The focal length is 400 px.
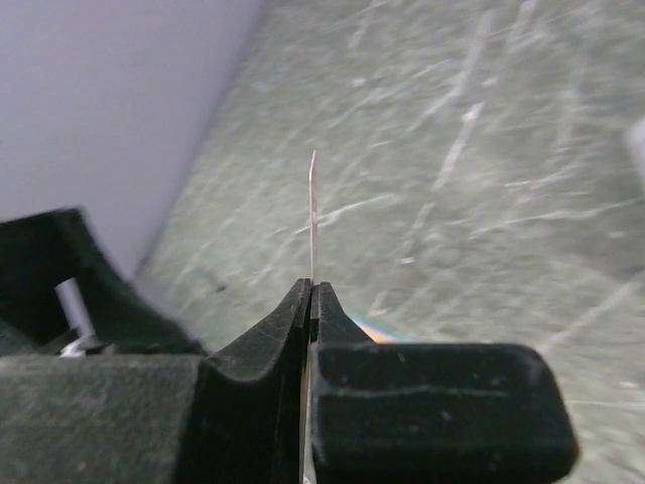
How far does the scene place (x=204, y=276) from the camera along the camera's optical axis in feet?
2.093

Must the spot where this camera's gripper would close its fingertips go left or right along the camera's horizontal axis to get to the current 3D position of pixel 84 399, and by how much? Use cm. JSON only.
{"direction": "left", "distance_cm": 1.6}

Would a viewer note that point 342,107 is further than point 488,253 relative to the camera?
Yes

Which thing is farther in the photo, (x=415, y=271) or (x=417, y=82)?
(x=417, y=82)

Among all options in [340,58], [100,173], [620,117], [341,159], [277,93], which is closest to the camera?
[620,117]

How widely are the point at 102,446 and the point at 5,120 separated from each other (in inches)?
29.17

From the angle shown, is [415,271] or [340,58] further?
[340,58]

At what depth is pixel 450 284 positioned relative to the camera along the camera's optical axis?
0.373m

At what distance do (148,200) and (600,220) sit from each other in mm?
717

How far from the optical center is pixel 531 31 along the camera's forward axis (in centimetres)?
38.6

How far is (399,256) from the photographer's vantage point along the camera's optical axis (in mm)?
416

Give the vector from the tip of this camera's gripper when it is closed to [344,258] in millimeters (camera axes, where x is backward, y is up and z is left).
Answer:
(-314, -6, -19)

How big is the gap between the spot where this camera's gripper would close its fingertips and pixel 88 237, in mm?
237

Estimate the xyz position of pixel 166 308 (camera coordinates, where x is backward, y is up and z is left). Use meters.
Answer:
(-0.688, -0.120, 0.285)

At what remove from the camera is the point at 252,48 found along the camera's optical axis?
2.396ft

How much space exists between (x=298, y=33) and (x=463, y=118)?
0.369 m

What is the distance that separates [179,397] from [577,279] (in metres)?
0.346

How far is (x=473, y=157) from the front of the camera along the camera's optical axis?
392 millimetres

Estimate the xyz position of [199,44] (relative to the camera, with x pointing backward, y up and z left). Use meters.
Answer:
(-0.706, 0.349, 0.235)

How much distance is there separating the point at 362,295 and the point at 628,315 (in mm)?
235

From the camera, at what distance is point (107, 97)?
2.123 ft

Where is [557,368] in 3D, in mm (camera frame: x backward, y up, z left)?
(-301, -99, -175)

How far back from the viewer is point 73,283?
0.295m

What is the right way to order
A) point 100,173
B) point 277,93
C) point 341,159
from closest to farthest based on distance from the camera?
point 341,159
point 277,93
point 100,173

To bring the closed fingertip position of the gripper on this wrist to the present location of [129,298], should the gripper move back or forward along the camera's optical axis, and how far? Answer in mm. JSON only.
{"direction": "forward", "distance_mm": 130}

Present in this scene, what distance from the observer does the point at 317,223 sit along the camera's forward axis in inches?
19.92

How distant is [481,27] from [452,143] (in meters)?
0.135
